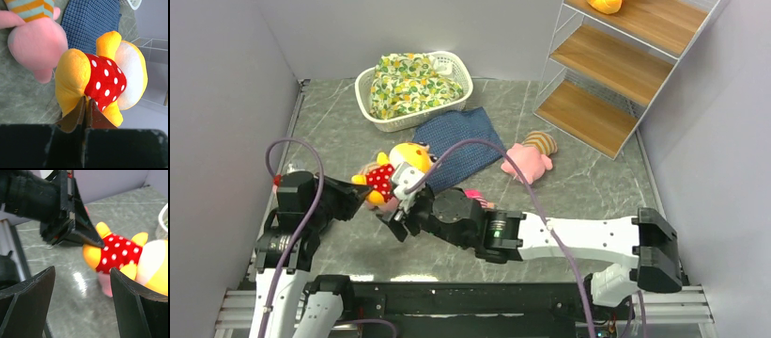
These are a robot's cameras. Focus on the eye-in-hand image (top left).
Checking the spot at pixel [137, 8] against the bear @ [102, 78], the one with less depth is the bear @ [102, 78].
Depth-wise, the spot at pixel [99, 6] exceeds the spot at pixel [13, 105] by 49 mm.
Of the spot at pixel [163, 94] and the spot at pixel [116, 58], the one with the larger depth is the spot at pixel [163, 94].
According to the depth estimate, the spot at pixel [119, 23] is 584 mm from the camera.
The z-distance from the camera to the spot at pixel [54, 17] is 272 mm.
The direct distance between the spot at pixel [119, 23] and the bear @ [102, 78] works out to 522 mm.
